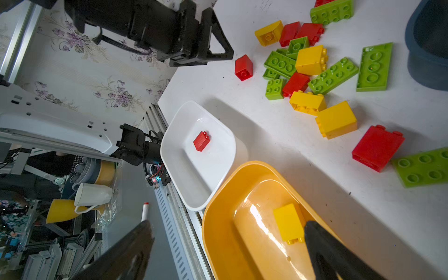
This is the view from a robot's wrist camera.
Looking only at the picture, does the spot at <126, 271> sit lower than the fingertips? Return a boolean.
True
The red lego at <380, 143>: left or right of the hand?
right
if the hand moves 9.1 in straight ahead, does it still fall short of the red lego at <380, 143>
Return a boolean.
False
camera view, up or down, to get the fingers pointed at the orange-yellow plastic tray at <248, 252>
down
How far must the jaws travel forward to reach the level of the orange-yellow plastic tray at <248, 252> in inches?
3.7
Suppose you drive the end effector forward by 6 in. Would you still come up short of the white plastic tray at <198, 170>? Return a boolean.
True
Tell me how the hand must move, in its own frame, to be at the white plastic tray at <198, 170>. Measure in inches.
left by 2.7, down by 6.3, forward by 10.3
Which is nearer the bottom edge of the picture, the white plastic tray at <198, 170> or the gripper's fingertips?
The gripper's fingertips
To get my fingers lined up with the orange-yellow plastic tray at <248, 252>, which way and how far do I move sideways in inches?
right by 1.5
